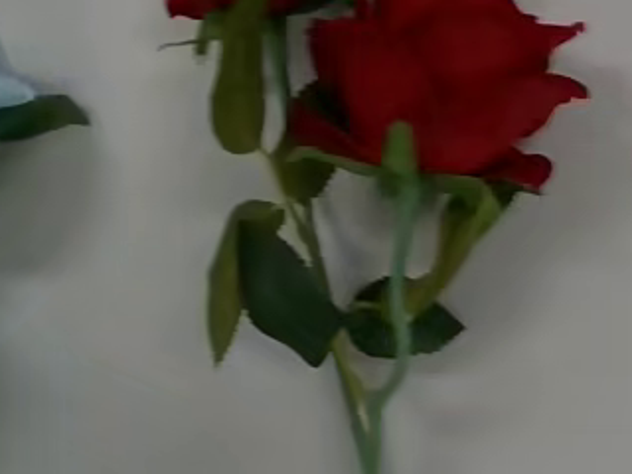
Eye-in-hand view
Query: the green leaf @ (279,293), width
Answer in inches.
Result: Somewhere near 1.0 inches.
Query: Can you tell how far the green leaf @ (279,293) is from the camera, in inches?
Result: Looks like 10.2 inches.
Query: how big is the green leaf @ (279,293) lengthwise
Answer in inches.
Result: It measures roughly 1.9 inches.
